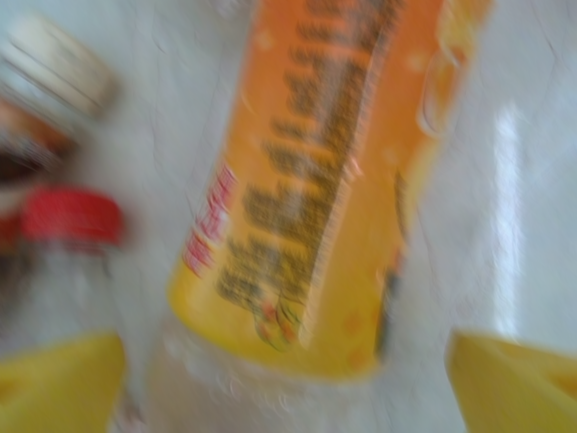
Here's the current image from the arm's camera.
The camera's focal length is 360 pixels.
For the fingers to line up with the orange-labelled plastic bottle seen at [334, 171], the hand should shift 1 cm right.
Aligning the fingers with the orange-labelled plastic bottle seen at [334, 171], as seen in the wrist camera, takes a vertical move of 5 cm up.
